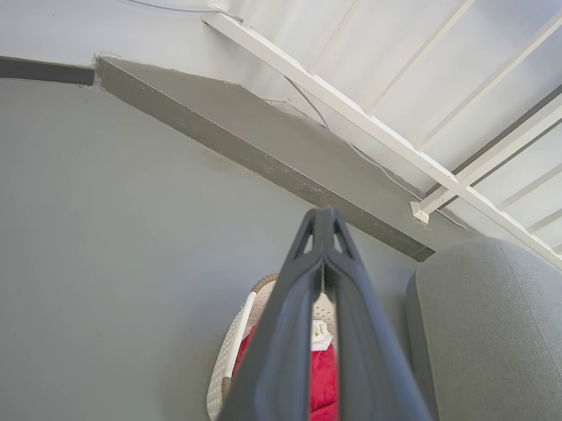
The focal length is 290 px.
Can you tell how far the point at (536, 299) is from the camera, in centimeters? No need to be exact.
47
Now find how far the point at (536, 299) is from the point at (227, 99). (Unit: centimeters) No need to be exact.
84
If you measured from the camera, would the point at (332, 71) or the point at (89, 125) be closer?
point at (89, 125)
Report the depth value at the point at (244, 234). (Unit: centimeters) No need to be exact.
66
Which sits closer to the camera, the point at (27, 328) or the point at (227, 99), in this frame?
point at (27, 328)
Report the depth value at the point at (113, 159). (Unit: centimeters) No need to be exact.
61
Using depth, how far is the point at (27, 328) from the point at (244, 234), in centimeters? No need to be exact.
38
